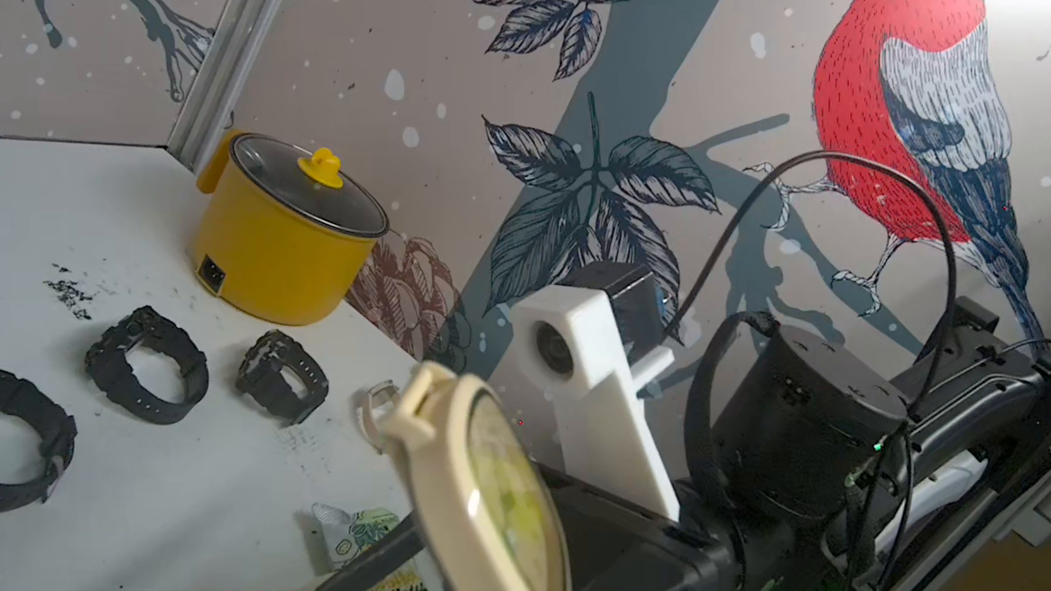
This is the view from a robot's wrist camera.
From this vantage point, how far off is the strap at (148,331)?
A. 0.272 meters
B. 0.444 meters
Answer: B. 0.444 meters
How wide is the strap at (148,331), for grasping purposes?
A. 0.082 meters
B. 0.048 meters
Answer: A. 0.082 meters
